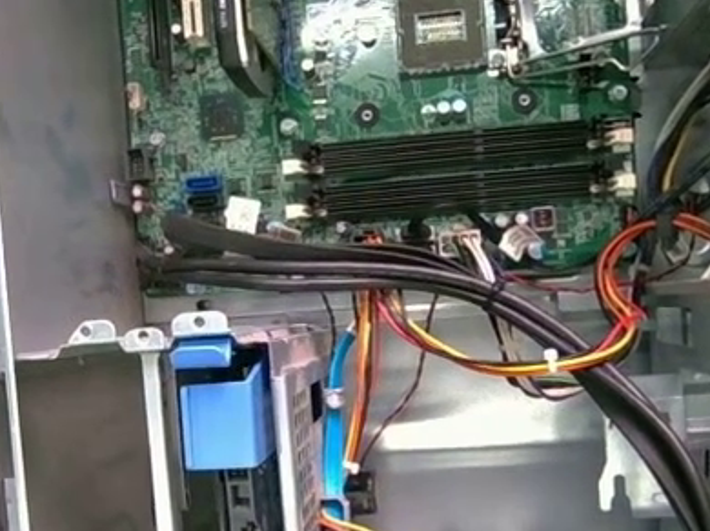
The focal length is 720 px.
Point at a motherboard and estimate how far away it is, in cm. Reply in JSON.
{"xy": [357, 66], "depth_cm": 35.1}
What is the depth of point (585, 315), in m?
0.362
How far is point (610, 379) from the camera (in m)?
0.260
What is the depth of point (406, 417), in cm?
37.3
